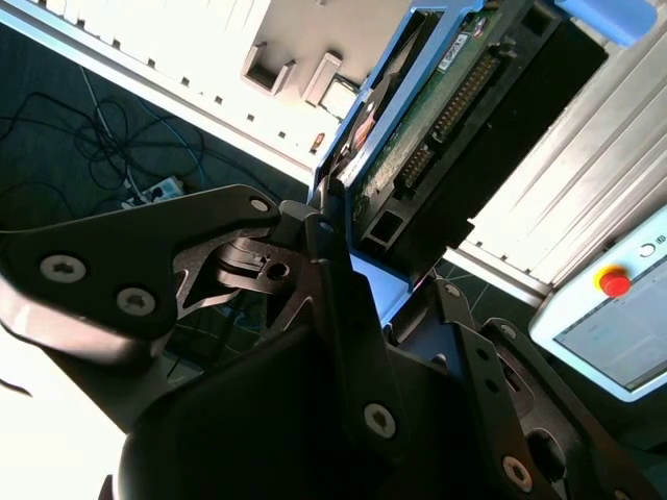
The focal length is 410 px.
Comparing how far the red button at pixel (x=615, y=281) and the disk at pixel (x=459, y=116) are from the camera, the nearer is the disk.
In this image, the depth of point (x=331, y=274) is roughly four inches.
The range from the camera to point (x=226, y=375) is three inches.
